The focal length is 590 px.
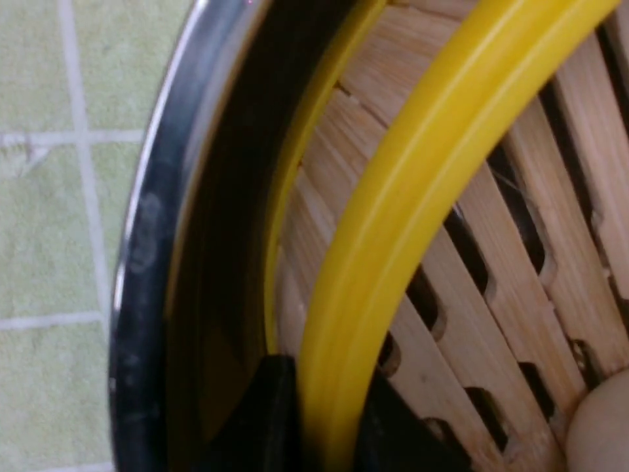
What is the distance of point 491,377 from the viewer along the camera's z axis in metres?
0.14

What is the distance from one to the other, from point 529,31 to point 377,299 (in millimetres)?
40

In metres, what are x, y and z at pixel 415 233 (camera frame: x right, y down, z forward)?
(0.014, 0.000, 0.082)

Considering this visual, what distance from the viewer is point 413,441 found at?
83 millimetres

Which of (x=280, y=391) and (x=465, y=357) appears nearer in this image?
(x=280, y=391)

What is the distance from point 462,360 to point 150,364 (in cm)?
7.3

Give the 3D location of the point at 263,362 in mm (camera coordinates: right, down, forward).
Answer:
(-9, 24, 110)

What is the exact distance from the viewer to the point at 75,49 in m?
0.15

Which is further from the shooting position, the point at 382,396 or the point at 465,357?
the point at 465,357

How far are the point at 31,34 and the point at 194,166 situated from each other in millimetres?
83

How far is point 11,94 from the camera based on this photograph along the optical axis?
0.15 metres

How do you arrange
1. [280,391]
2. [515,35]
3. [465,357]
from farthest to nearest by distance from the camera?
[465,357] > [280,391] > [515,35]

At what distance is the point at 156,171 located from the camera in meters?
0.09

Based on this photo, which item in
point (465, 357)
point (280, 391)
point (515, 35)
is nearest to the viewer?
point (515, 35)

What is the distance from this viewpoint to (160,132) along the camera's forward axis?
93 millimetres

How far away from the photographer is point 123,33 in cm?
15.5

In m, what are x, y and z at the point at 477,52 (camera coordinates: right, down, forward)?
(0.021, -0.023, 0.077)

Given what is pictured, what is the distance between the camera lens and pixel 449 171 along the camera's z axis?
8.0cm

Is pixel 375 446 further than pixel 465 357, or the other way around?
pixel 465 357

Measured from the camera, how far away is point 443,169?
0.262 feet

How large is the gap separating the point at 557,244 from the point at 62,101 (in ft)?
0.42

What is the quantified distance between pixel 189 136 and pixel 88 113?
0.08 metres

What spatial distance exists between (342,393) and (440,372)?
5.7 cm
